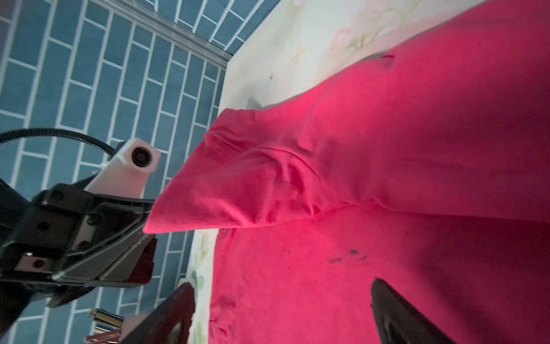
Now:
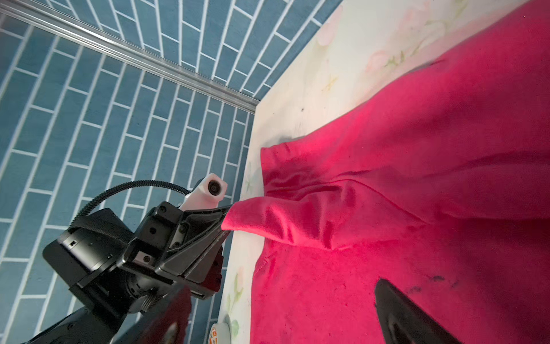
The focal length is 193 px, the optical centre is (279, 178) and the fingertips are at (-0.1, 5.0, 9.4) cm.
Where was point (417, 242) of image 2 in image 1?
[345, 220]
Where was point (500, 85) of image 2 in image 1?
[424, 93]
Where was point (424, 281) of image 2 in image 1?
[344, 254]
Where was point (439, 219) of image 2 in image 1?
[362, 205]
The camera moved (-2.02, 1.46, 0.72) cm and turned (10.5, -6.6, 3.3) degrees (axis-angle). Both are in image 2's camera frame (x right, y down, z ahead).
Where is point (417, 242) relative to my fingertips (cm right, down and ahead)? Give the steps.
Same point in image 1: (345, 220)
Lens distortion: small
Corrected for the turn = (345, 220) rotated by (-10.5, 6.6, -3.3) degrees = (380, 257)
Parallax in x = 380 - 417 = -37 px
Pixels from centre = 380 - 279 = 101 px
Depth = (focal length · move right - pixels from centre · move ahead) / parallax = (193 · (-2.02) - 101 · 0.72) / (-37) = (-389.86 - 72.72) / (-37) = -462.58 / (-37) = 12.5 cm
Right of the camera ≈ 9.0 cm
Down from the camera ≈ 3.8 cm
Offset = (right, down, depth) - fingertips = (9.0, 3.8, 12.5) - (-0.1, 5.0, 9.4) = (9.1, -1.2, 3.1) cm
Would the fingertips close on that exact spot? no
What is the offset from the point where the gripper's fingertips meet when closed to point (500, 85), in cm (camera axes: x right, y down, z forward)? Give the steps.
Same point in image 1: (424, 93)
Lens distortion: small
Corrected for the turn = (424, 93) rotated by (-10.5, 6.6, -3.3) degrees = (446, 118)
Parallax in x = 446 - 500 = -54 px
Pixels from centre = 446 - 279 = 167 px
Depth = (focal length · move right - pixels from centre · move ahead) / parallax = (193 · (-2.02) - 167 · 0.72) / (-54) = (-389.86 - 120.24) / (-54) = -510.1 / (-54) = 9.4 cm
Right of the camera ≈ 10.8 cm
Down from the camera ≈ -4.3 cm
Offset = (right, down, depth) - fingertips = (10.8, -4.3, 9.4) - (-0.1, 5.0, 9.4) = (10.9, -9.3, 0.0) cm
Would the fingertips close on that exact spot? no
